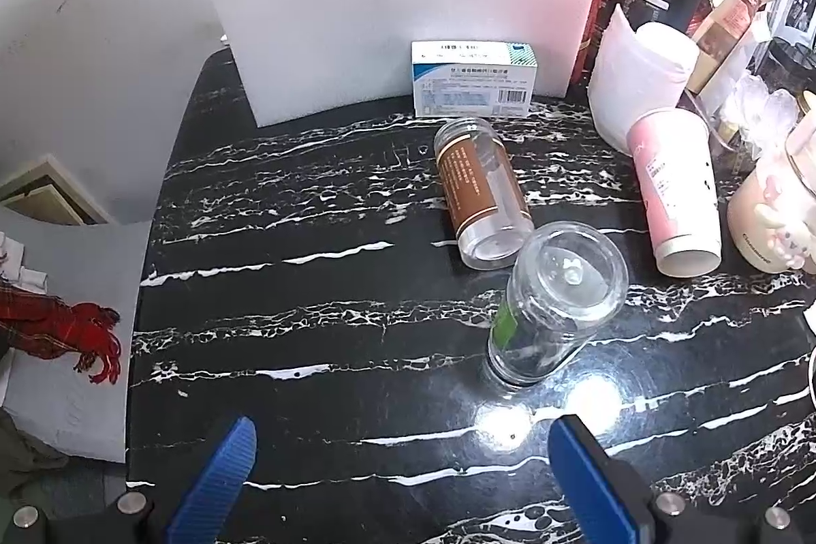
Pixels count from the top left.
**Direction in the image for moving the medicine box located at column 472, row 78 to the pink paper cup? Answer up or down. Answer in JSON.**
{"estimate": "down"}

**If the brown-labelled jar were slid to the medicine box located at column 472, row 78, which way would it move in the image, down or up? Answer in JSON.**
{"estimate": "up"}

**From the camera's view, to reach the brown-labelled jar, which way must the pink paper cup travel horizontally? Answer in JSON.**
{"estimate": "left"}

**in this photo, which way does the medicine box located at column 472, row 78 have to slide to end up at the pink paper cup: right or left? Answer in JSON.**
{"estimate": "right"}

**Is the brown-labelled jar too big across to fit between gripper fingers set to 10 centimetres? Answer in JSON.**
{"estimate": false}

